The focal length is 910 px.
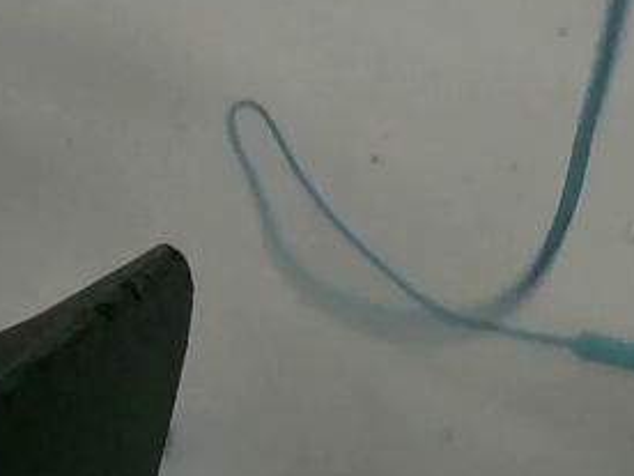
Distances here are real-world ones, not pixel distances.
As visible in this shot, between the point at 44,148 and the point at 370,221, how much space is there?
0.164 meters

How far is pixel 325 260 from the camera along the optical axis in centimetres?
31.3

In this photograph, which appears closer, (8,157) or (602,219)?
(602,219)

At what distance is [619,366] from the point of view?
252mm

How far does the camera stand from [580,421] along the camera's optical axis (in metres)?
0.252

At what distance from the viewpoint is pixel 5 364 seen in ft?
0.337

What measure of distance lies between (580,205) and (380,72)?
98 mm

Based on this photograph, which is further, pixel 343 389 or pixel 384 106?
pixel 384 106

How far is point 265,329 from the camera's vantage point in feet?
1.028

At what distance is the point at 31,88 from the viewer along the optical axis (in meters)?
0.422

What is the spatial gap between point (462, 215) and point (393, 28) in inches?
3.43

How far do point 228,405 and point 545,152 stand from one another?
5.19 inches

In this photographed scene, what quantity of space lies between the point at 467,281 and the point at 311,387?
0.060 metres

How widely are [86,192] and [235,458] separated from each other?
0.445 feet

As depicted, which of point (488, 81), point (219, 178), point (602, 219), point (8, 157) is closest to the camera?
point (602, 219)

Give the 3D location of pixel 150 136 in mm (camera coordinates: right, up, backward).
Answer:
(-66, 41, -375)

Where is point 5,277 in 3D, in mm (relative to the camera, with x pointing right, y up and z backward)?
(-120, -14, -379)

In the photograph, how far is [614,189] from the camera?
0.273m

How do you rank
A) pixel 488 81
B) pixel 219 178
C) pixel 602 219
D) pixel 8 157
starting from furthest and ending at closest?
pixel 8 157 > pixel 219 178 > pixel 488 81 > pixel 602 219

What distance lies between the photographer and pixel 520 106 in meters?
0.301

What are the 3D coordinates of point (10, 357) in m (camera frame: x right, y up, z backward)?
(-0.032, -0.012, -0.105)

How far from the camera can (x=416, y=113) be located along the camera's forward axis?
0.319 meters
